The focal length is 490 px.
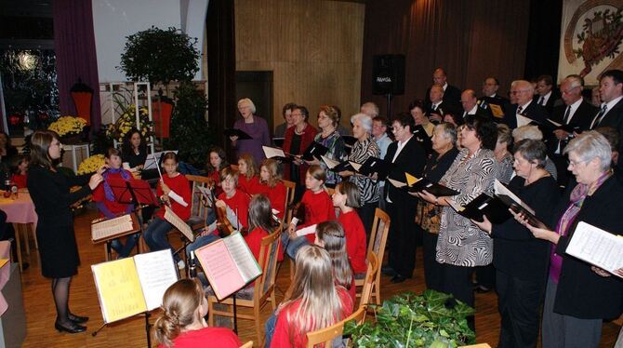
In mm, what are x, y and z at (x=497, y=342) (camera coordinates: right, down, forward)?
(1335, 1209, 3531)

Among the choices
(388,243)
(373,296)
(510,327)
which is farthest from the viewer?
(388,243)

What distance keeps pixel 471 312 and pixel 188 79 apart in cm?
627

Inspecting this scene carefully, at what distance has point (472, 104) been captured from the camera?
6527 mm

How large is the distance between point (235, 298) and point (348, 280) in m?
0.84

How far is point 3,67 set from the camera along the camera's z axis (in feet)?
28.0

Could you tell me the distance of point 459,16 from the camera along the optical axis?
8.77 metres

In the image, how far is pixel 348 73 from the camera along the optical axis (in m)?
10.9

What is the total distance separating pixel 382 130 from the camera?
16.2ft

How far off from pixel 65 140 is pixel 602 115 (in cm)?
675

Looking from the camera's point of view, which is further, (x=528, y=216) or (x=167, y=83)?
(x=167, y=83)

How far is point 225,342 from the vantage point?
2027 millimetres

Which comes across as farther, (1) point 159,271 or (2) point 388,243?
(2) point 388,243

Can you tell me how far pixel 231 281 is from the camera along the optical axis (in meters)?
2.71

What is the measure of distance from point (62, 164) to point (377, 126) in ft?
17.2

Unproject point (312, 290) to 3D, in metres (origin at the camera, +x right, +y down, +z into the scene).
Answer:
(0.01, 0.54, 2.29)

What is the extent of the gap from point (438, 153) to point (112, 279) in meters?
2.71

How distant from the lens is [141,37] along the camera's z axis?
7.06 m

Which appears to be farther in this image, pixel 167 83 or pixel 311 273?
pixel 167 83

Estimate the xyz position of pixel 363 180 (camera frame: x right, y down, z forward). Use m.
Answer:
(0.50, 0.06, 4.75)

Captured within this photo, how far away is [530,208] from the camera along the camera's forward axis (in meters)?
2.82

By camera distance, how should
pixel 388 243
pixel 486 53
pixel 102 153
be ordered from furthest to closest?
pixel 486 53, pixel 102 153, pixel 388 243

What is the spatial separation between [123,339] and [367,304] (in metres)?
2.45
